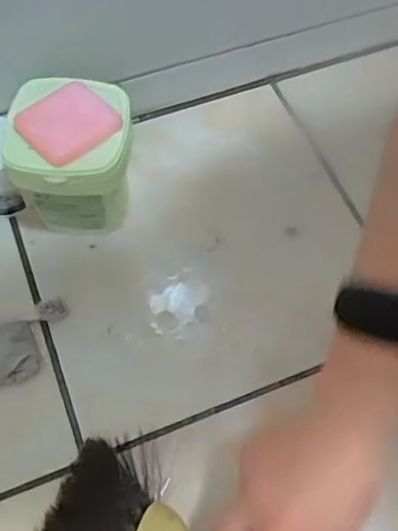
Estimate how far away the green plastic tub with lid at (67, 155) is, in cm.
46.5
